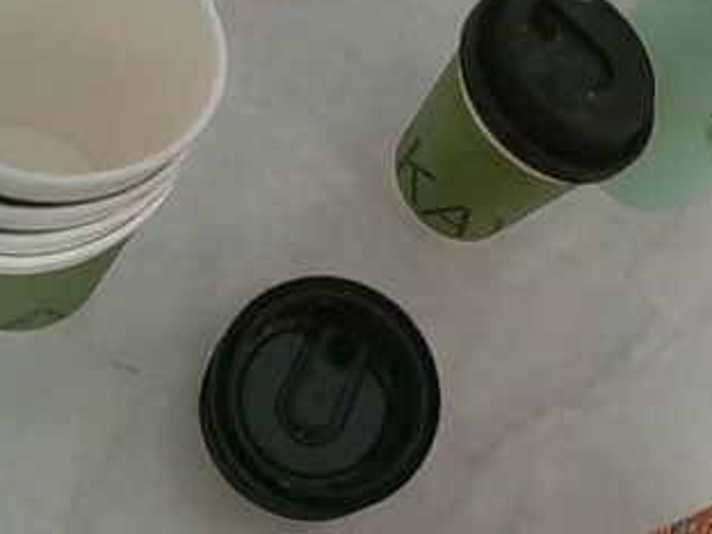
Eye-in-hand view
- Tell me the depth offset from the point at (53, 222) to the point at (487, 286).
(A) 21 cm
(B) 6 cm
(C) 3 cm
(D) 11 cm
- A
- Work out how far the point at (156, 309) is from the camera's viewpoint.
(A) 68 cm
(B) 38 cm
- B
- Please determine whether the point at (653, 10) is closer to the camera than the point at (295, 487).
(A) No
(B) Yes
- A
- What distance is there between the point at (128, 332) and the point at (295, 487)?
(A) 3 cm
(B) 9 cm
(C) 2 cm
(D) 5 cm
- B
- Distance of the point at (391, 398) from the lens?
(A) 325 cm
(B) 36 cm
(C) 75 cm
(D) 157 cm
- B
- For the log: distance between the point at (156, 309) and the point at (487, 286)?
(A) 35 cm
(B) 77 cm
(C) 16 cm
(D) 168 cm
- C
